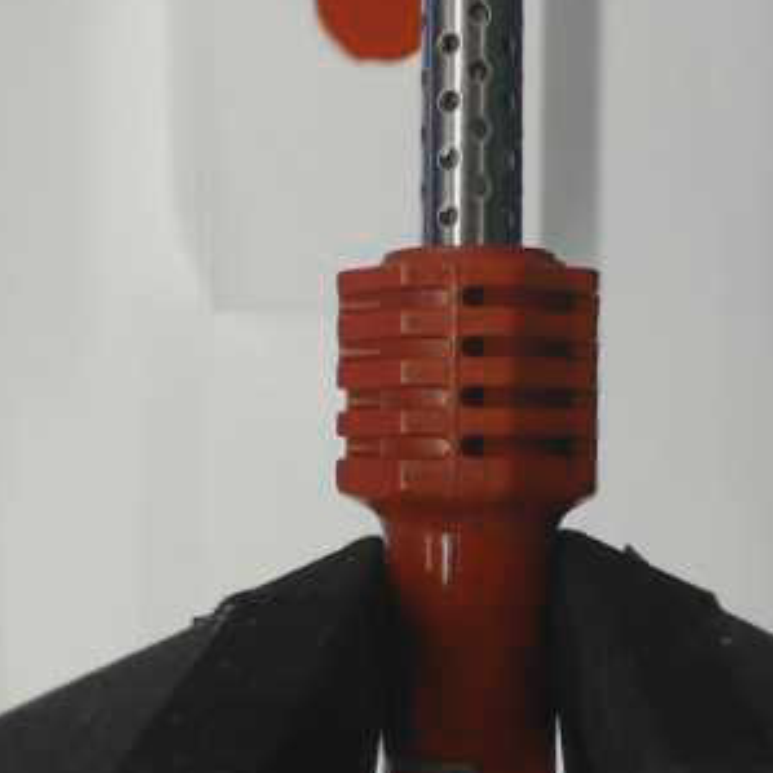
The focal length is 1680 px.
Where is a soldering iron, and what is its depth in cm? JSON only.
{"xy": [466, 562], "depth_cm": 14.9}
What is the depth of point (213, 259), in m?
0.302
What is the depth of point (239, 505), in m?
0.312
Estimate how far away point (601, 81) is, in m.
0.303
